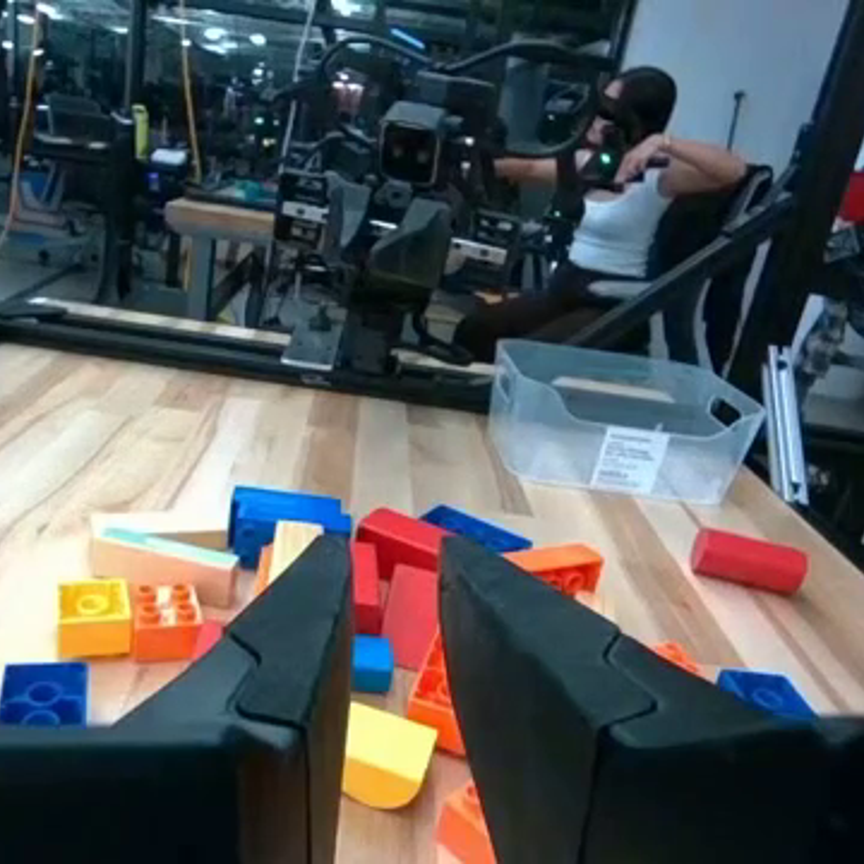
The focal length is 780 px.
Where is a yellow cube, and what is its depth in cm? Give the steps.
Pixel: (90, 601)
Endpoints: (57, 620), (131, 616)
Size in pixels = √((131 − 57)² + (620 − 616)²) = 74 px
Real size ≈ 2.8 cm
Distance from the camera = focal length × real size ÷ size in pixels = 780 × 2.8 ÷ 74 = 29.5 cm
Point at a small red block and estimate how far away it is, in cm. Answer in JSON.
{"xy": [752, 562], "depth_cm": 41.4}
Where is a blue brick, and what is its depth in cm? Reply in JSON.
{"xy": [373, 649], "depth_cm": 31.9}
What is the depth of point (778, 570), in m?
0.411
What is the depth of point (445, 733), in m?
0.289
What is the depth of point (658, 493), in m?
0.514
